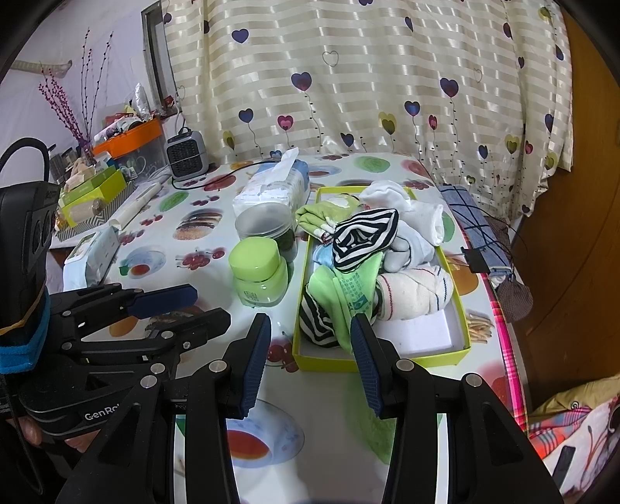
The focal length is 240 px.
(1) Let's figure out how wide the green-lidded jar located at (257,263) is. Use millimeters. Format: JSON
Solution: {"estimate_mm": 55}
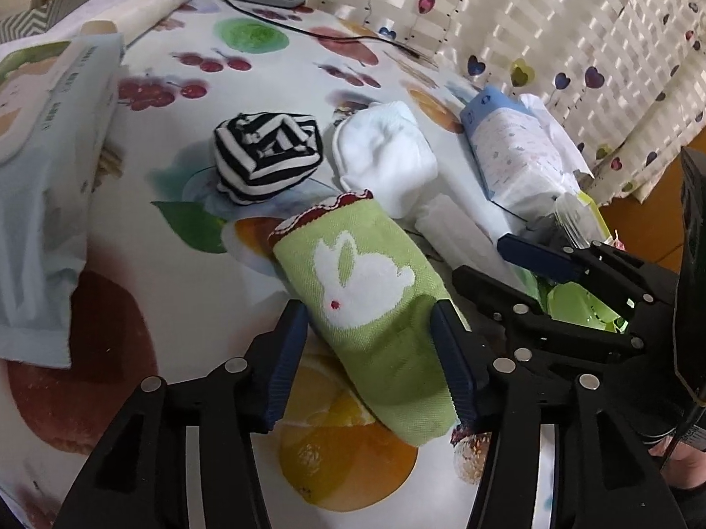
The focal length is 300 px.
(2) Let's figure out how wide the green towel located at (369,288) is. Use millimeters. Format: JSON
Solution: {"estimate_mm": 54}
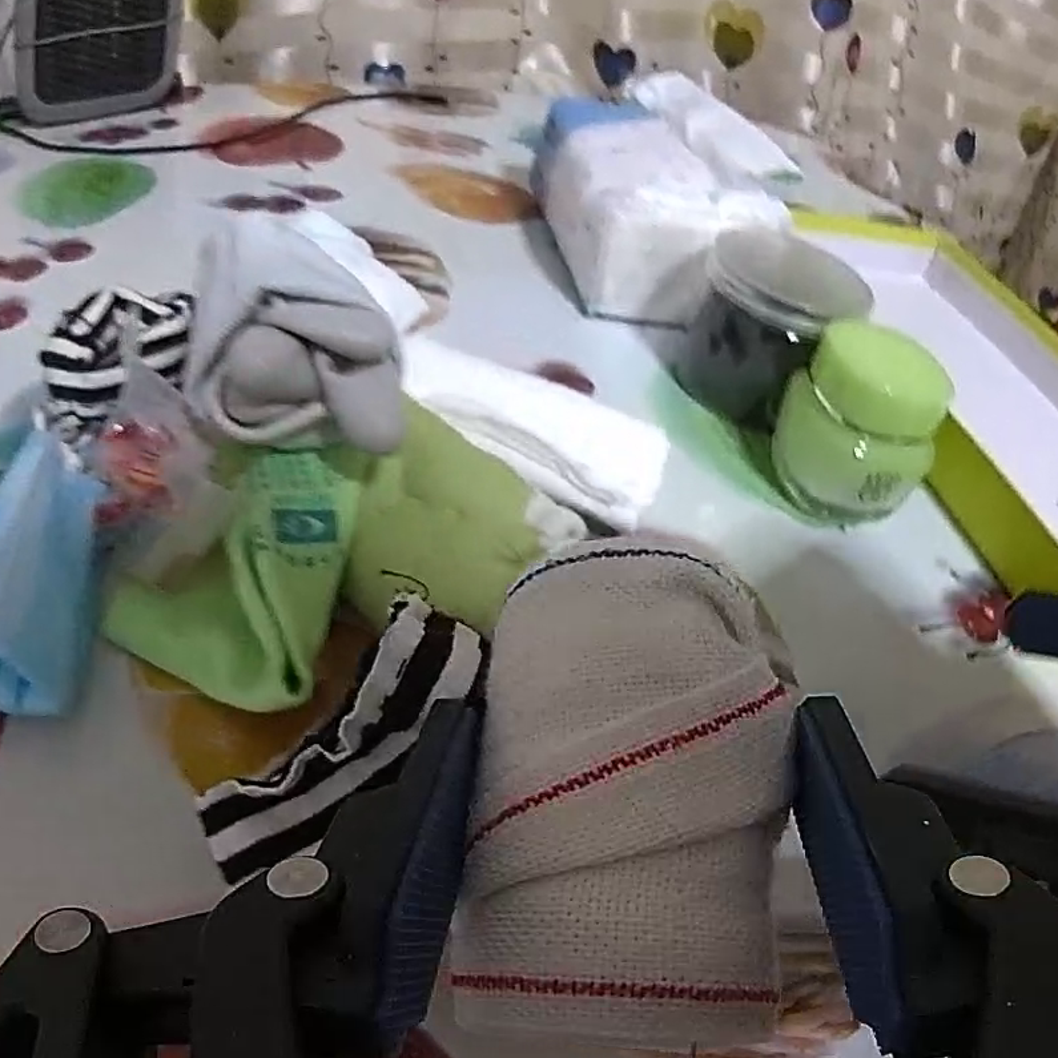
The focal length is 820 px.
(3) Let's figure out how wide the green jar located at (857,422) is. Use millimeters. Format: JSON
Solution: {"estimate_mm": 58}
